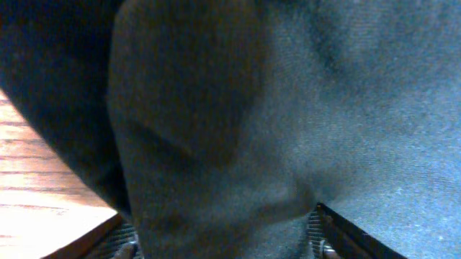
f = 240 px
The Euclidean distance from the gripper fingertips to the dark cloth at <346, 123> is 6 cm.
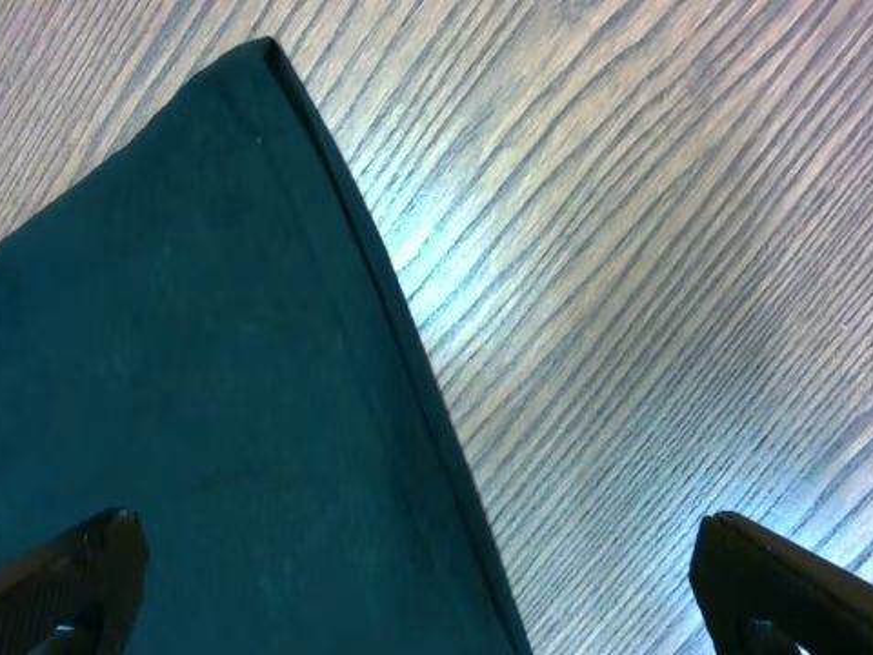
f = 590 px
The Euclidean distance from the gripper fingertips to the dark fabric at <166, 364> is 16 cm.
